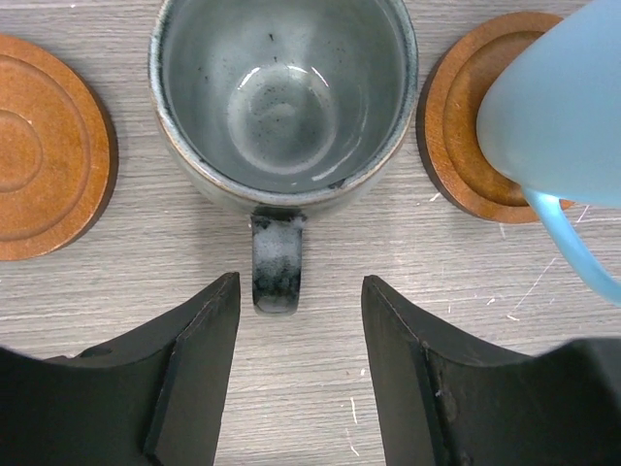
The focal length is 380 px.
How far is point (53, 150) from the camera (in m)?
0.19
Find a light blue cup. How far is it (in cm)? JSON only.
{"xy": [548, 121], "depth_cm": 13.6}
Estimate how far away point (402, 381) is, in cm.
8.8
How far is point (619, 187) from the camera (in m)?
0.12
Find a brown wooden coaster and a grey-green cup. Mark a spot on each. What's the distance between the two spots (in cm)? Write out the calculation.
Brown wooden coaster: at (59, 157), depth: about 18.9 cm
Grey-green cup: at (283, 97), depth: about 19.0 cm
Difference in the image plane: about 11.6 cm
Depth difference = 19.0 - 18.9 = 0.1 cm
Total distance = sqrt(difference in the image plane^2 + depth difference^2) = sqrt(11.6^2 + 0.1^2) = 11.6 cm
